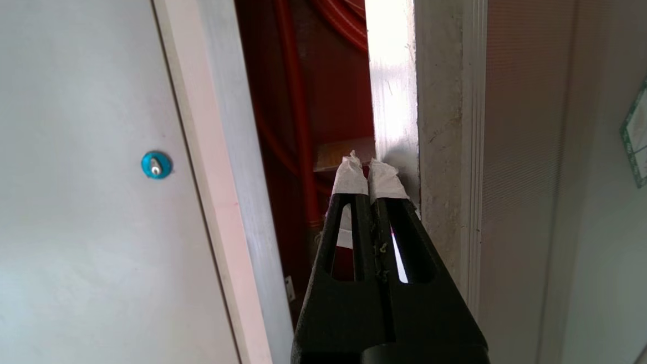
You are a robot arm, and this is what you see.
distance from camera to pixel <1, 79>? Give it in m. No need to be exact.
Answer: 0.53 metres.
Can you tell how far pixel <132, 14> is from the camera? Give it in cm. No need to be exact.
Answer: 53 centimetres.
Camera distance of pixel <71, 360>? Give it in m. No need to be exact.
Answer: 0.70 metres.
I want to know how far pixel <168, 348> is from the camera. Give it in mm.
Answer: 696 millimetres.
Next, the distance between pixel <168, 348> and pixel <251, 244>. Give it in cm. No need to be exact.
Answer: 42 centimetres.
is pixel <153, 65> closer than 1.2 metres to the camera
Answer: Yes.
